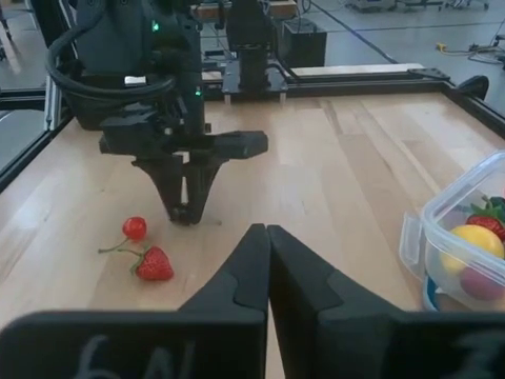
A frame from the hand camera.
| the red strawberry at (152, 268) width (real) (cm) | 3.1 |
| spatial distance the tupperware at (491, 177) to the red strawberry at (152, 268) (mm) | 334 |
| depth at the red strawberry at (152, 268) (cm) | 31.1 |
